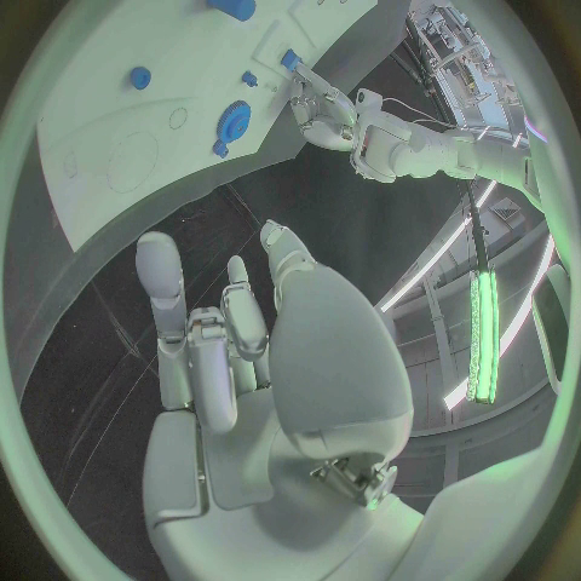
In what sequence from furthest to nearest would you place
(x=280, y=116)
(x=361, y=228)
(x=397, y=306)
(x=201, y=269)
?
(x=397, y=306)
(x=361, y=228)
(x=201, y=269)
(x=280, y=116)

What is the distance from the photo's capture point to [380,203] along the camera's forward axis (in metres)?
0.817

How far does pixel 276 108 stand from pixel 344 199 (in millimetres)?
703

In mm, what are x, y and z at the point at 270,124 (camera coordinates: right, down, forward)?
(-31, -300, 297)

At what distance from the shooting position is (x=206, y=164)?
0.235 meters

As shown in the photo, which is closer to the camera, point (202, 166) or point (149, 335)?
point (202, 166)

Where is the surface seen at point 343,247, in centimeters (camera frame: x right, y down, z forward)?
(38.7, -22.2, 102.4)

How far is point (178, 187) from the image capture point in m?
0.217

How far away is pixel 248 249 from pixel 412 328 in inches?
112.03

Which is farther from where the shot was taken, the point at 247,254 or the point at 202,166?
the point at 247,254

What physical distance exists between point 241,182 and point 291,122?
630mm

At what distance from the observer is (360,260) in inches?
41.96

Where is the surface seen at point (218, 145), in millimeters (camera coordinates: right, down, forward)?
(-105, -184, 211)

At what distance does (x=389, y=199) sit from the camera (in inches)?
30.90

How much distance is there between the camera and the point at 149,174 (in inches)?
5.66

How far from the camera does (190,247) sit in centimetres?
72.2

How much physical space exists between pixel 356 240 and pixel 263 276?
63.1 centimetres

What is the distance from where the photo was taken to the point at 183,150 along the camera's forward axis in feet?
0.549

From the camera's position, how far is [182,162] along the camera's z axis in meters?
0.183

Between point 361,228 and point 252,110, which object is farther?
point 361,228

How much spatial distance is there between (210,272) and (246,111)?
694mm

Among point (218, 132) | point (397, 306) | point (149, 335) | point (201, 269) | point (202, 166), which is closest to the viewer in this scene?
point (218, 132)

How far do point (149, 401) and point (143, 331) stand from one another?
25.1cm
